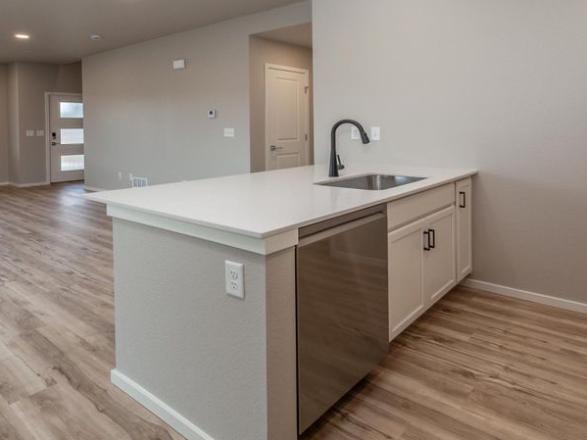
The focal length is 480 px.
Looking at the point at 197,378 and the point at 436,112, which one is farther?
the point at 436,112

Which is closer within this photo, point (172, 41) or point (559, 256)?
point (559, 256)

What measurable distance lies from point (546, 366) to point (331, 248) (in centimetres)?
133

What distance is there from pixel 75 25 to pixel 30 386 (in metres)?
5.28

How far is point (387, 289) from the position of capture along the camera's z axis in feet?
6.93

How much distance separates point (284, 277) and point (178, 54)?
5.73 meters

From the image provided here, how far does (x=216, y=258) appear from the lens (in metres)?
1.55

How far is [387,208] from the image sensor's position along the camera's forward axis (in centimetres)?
210

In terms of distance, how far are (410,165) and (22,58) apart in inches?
324

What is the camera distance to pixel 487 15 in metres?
3.11

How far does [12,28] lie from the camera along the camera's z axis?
246 inches

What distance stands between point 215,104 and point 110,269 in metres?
2.91

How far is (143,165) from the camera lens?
287 inches

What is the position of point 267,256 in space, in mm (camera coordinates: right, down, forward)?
(-78, 107, 1406)

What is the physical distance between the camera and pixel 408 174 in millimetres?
3039

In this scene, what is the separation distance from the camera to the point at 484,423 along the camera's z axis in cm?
182

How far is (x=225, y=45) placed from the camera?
582 cm

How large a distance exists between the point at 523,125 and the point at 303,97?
12.5 ft

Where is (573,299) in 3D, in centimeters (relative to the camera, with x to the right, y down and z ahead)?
(172, 49, 297)

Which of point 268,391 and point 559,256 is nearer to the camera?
point 268,391

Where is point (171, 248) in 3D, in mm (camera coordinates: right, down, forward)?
(-443, 103, 1725)

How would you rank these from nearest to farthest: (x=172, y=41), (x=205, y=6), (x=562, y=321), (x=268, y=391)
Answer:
(x=268, y=391) < (x=562, y=321) < (x=205, y=6) < (x=172, y=41)

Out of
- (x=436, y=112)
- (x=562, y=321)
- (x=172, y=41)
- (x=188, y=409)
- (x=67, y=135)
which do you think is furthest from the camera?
(x=67, y=135)
